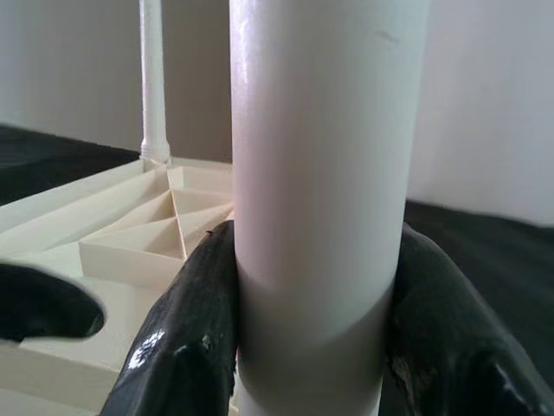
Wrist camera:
1. how far is it the surface at (390,364) to the surface at (318,354)
In millimeters, please. Number only.
16
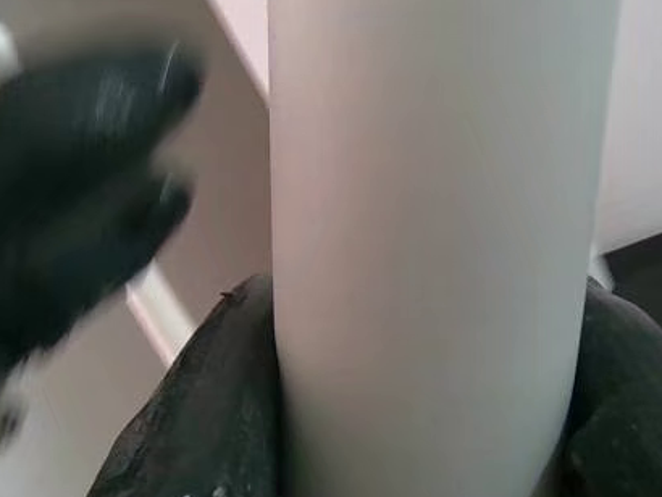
2. how far is it the surface at (383,260) to the surface at (557,310)
In millimeters, please. Number only.
18
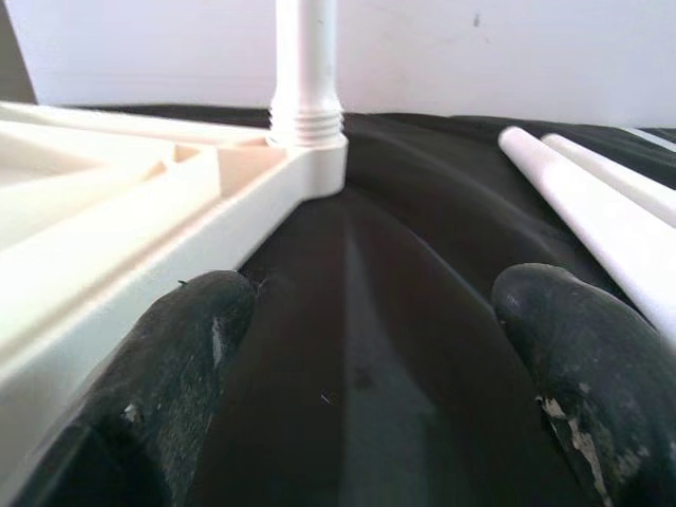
3. how far is it the surface at (166,55) to the surface at (563,315)
In millimeters, please. Number only.
503
